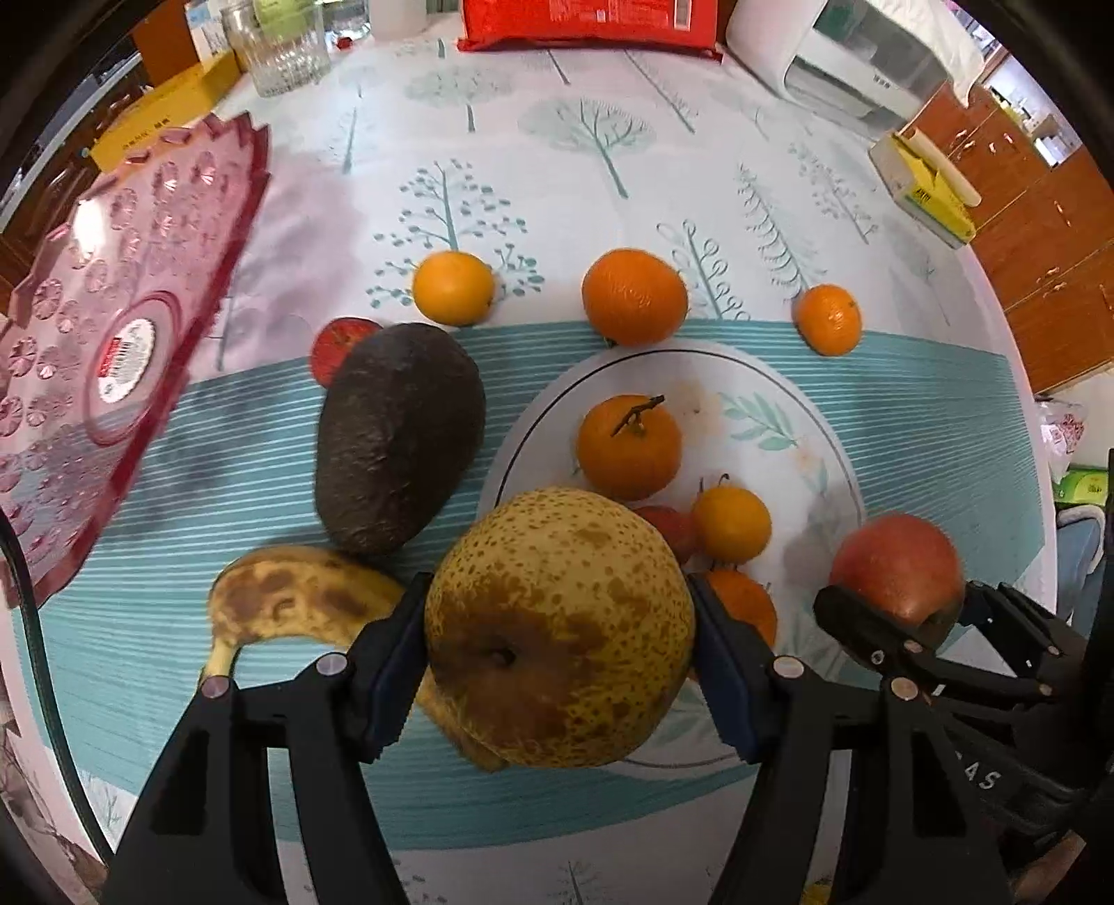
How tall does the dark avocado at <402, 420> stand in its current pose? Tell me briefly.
The dark avocado at <402, 420> stands 5.2 cm high.
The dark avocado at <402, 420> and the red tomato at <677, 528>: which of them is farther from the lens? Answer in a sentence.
When the dark avocado at <402, 420> and the red tomato at <677, 528> are compared by camera distance, the farther is the red tomato.
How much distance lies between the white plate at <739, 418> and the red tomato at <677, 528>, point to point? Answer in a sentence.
The vector from the white plate at <739, 418> to the red tomato at <677, 528> has a length of 7.4 cm.
